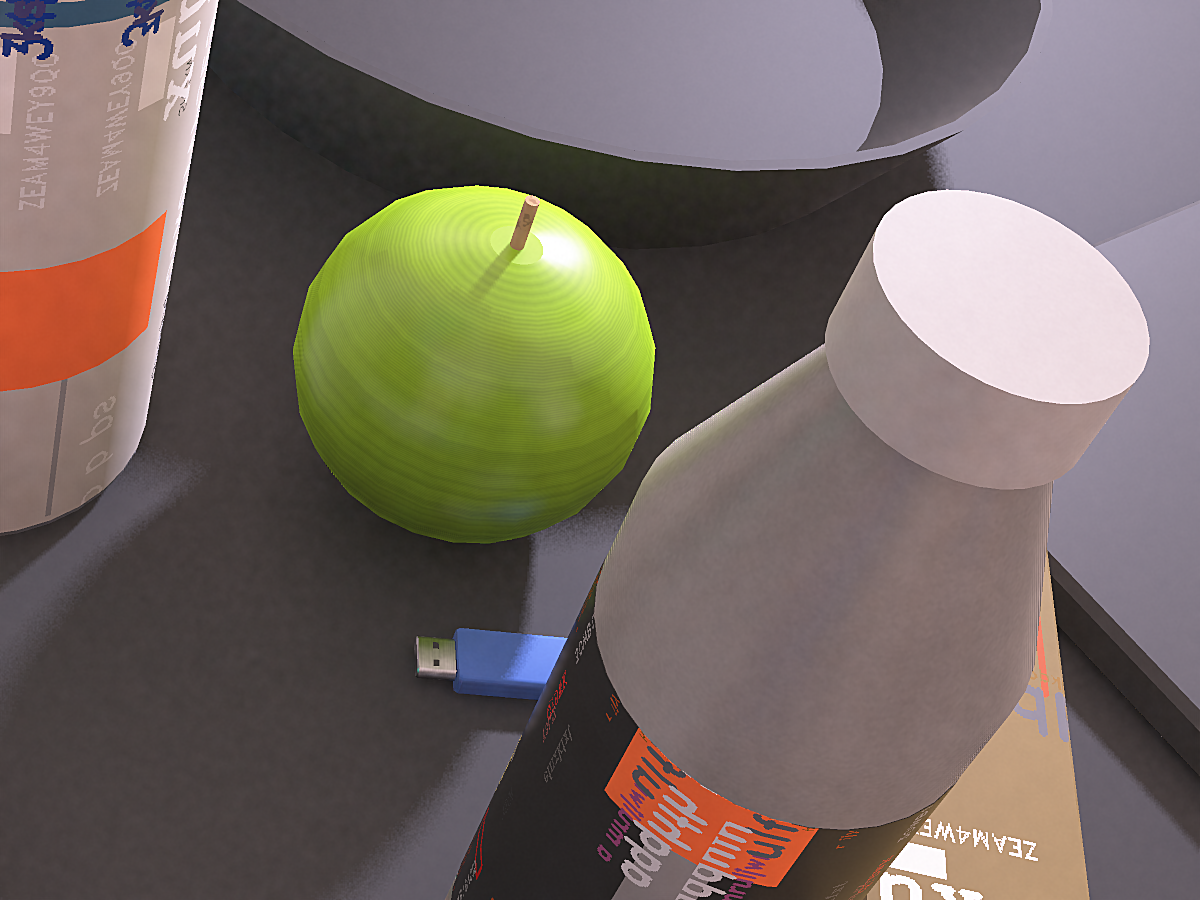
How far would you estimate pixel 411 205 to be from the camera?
1.074ft

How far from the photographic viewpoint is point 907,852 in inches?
10.76

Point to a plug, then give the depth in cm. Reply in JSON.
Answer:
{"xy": [489, 662], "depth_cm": 33.0}

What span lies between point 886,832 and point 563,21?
28.5 cm

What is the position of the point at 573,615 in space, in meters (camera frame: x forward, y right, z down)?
(0.348, -0.005, 0.030)

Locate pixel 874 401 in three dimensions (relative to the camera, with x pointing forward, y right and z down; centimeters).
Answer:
(18.9, 2.7, -0.5)

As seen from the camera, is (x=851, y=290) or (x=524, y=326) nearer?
(x=851, y=290)

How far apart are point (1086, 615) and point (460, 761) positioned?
0.131m

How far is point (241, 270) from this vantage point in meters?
0.382

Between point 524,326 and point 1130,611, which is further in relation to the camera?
point 1130,611

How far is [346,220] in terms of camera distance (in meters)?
0.400

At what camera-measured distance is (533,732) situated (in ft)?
0.823

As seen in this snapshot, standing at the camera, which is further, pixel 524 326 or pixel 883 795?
pixel 524 326

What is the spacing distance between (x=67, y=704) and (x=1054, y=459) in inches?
7.09

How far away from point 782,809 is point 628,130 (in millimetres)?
254

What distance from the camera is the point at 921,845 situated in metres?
0.275

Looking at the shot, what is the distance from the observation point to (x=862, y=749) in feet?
0.679

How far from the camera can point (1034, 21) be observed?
447mm
